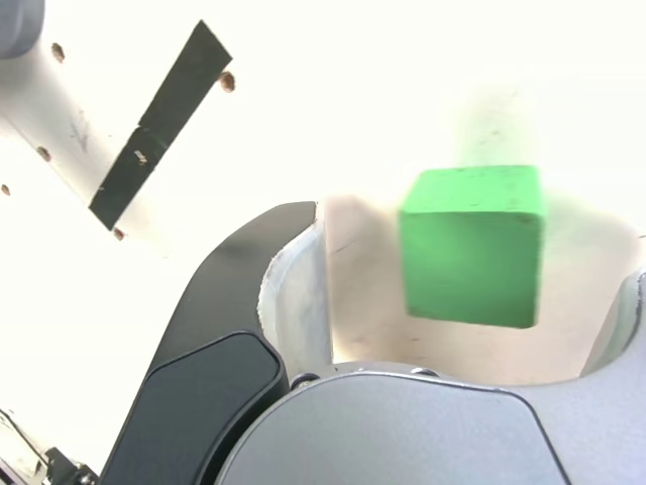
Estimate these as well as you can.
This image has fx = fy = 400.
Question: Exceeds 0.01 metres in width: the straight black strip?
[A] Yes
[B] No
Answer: [A] Yes

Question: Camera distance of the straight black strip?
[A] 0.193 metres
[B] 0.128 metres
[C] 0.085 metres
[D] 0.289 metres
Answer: [A] 0.193 metres

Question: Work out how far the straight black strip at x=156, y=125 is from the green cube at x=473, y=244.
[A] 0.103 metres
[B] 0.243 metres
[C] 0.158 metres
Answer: [C] 0.158 metres

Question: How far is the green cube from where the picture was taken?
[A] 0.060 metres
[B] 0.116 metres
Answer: [B] 0.116 metres

